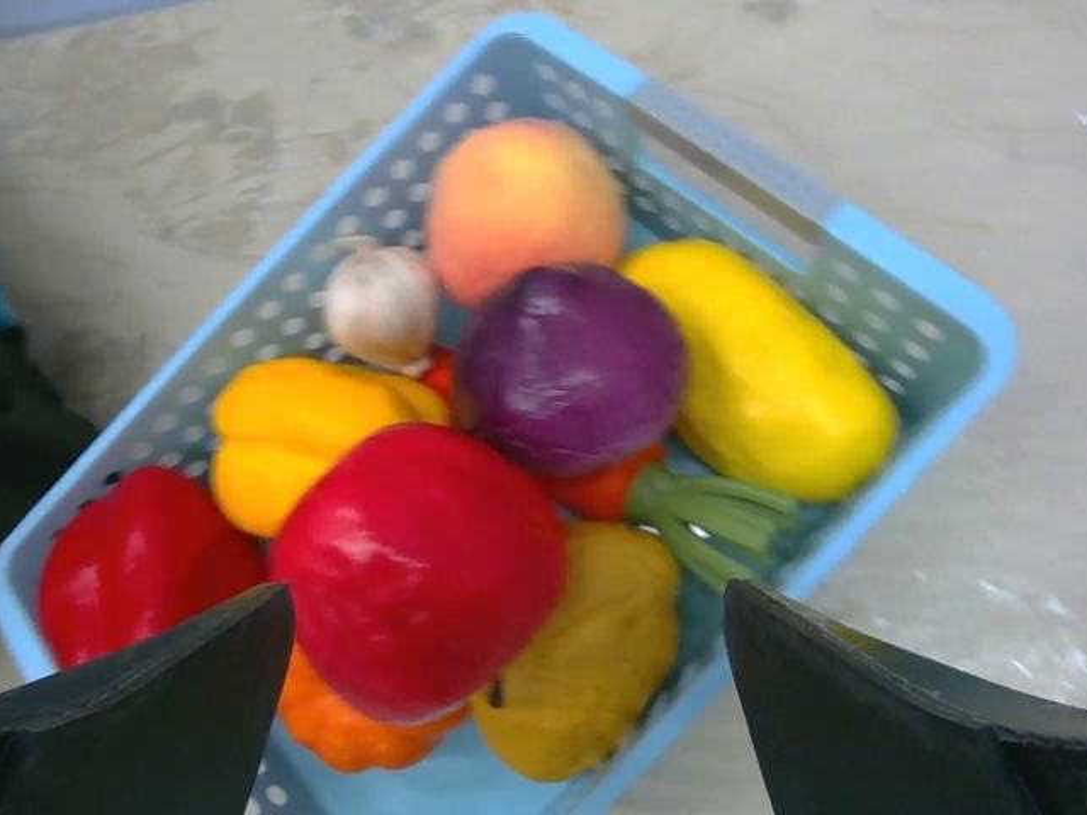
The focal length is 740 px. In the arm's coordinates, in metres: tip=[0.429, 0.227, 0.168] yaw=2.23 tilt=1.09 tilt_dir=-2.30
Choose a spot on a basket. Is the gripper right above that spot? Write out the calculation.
Basket: at (598, 97)
Where the gripper would land: (561, 612)
Offset right in the image ≈ 0.012 m
Offset up in the image ≈ 0.178 m
Image right, in the arm's axes = (cos(yaw), sin(yaw)) = (cos(2.23), sin(2.23)) = (-0.612, 0.790)
Image up, in the arm's axes = (-sin(yaw), cos(yaw)) = (-0.790, -0.612)
Move = offset right · image right + offset up · image up = 0.012 · (-0.612, 0.790) + 0.178 · (-0.790, -0.612) = (-0.148, -0.099) m
New position = tip + move = (0.429, 0.227) + (-0.148, -0.099) = (0.281, 0.128) m
Distance to move = √((-0.148)² + (-0.099)²) = 0.178 m
Lined up (within 0.02 m)? 0.178 ≥ 0.02, so no
